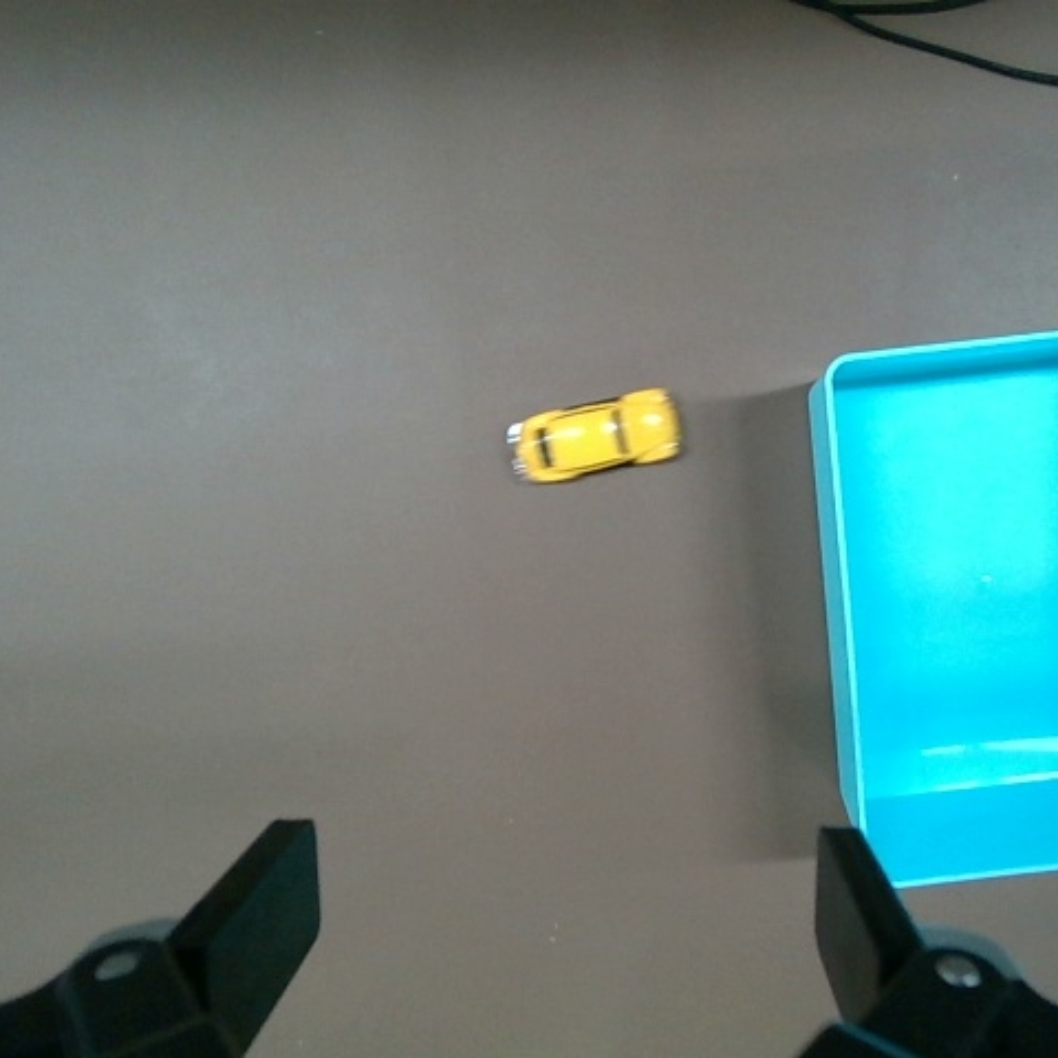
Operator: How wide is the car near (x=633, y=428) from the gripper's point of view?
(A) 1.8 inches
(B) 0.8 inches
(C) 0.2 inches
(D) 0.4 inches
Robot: A
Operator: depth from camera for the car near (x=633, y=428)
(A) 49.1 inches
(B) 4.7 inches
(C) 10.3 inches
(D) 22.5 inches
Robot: D
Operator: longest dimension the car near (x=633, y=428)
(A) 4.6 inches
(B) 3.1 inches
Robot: A
